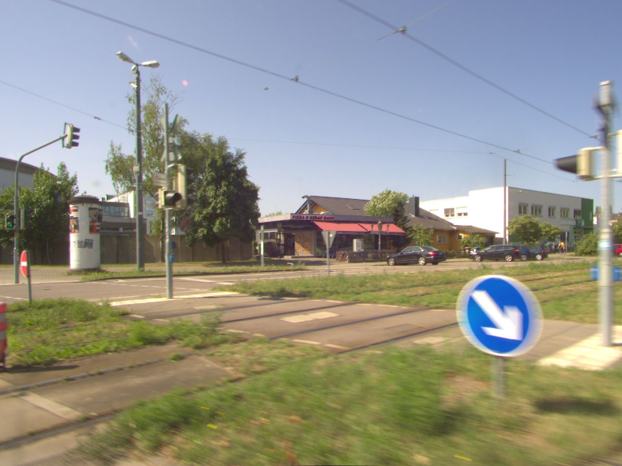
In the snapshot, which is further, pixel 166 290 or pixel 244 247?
pixel 244 247

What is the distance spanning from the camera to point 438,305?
373 inches

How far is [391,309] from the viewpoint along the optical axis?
8.78 m

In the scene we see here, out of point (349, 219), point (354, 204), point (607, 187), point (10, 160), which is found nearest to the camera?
point (607, 187)

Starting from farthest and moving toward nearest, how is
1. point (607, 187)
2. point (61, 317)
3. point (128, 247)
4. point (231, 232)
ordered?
point (128, 247), point (231, 232), point (61, 317), point (607, 187)

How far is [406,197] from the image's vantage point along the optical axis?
41.6 meters

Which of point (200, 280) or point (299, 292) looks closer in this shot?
point (299, 292)

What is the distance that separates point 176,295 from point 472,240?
3922 centimetres

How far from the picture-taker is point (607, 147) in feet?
17.2

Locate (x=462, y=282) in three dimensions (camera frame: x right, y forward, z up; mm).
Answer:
(6044, 14836, -1899)

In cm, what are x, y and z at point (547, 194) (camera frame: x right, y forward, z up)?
(3787, 5927, 598)

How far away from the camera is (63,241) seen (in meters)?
32.8

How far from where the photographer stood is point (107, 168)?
86.8ft

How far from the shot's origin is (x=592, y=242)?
44825 mm

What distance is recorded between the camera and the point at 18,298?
34.4 ft

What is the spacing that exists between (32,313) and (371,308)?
23.4 feet

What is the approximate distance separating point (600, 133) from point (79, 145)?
1646cm

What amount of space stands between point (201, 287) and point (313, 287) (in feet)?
12.8

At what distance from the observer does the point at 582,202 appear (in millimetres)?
66070

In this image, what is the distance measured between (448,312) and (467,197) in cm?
5550

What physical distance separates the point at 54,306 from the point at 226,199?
19.5 metres

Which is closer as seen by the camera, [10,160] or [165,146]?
[165,146]

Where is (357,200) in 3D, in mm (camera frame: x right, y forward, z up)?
(6461, 53011, 4384)
